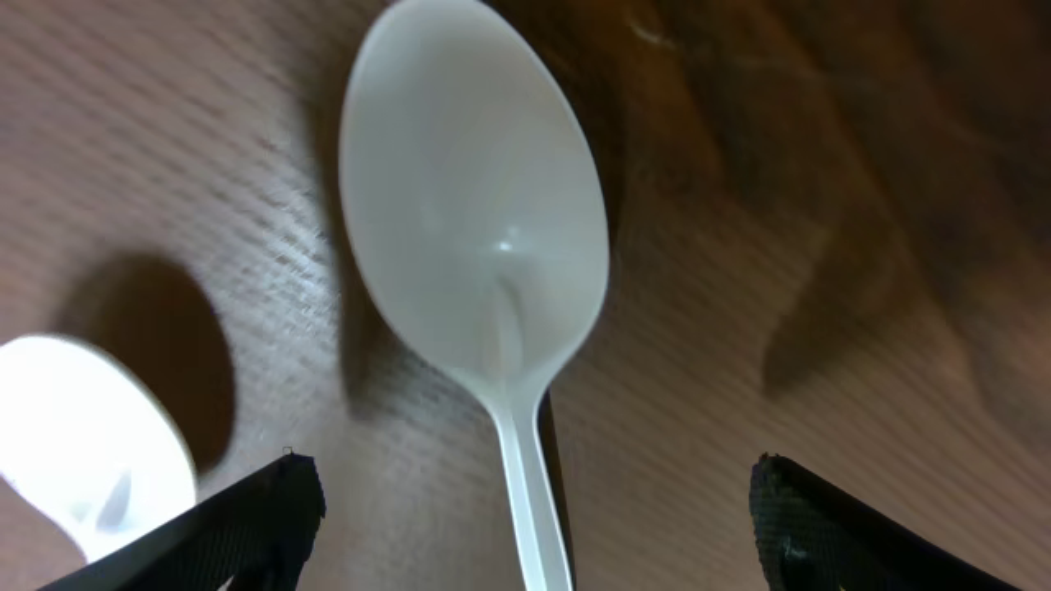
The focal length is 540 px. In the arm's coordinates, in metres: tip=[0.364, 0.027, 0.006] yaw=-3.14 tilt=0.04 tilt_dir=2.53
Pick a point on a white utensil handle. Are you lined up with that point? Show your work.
White utensil handle: at (534, 516)
Spot straight below the gripper: (523, 444)
Error right in the picture ≈ 0.003 m
Error up in the picture ≈ -0.024 m
Picture right, in the arm's axes = (cos(yaw), sin(yaw)) = (cos(-3.14), sin(-3.14)) = (-1.000, -0.002)
Picture up, in the arm's axes = (-sin(yaw), cos(yaw)) = (0.002, -1.000)
Move = error right * picture right + error up * picture up = 0.003 * (-1.000, -0.002) + (-0.024) * (0.002, -1.000) = (-0.003, 0.024) m
New position = tip + move = (0.364, 0.027) + (-0.003, 0.024) = (0.361, 0.051) m
Length of the move = sqrt((-0.003)^2 + 0.024^2) = 0.024 m
Lined up (within 0.02 m)? 0.024 >= 0.02, so no
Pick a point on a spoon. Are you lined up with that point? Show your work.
Spoon: at (477, 214)
Spot straight below the gripper: (523, 444)
Error right in the picture ≈ -0.007 m
Error up in the picture ≈ 0.047 m
Picture right, in the arm's axes = (cos(yaw), sin(yaw)) = (cos(-3.14), sin(-3.14)) = (-1.000, -0.002)
Picture up, in the arm's axes = (-sin(yaw), cos(yaw)) = (0.002, -1.000)
Move = error right * picture right + error up * picture up = -0.007 * (-1.000, -0.002) + 0.047 * (0.002, -1.000) = (0.007, -0.047) m
New position = tip + move = (0.364, 0.027) + (0.007, -0.047) = (0.371, -0.020) m
Length of the move = sqrt(0.007^2 + (-0.047)^2) = 0.048 m
Lined up (within 0.02 m)? 0.048 >= 0.02, so no
